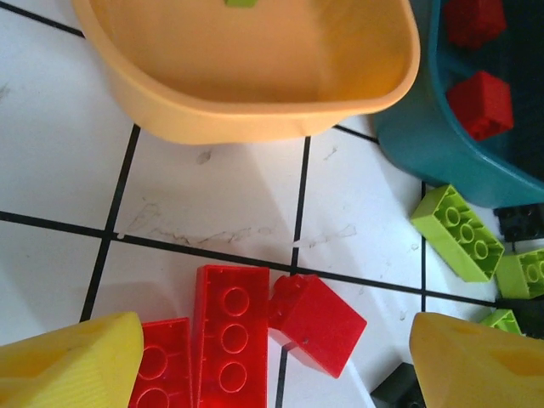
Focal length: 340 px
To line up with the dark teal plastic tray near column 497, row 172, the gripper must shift right.
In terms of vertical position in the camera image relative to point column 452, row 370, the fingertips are further up.
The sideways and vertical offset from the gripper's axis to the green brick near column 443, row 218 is 11 centimetres right and 3 centimetres down.
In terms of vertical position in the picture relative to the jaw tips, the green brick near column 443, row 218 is further up.
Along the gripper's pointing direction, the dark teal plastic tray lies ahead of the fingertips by 11 centimetres.
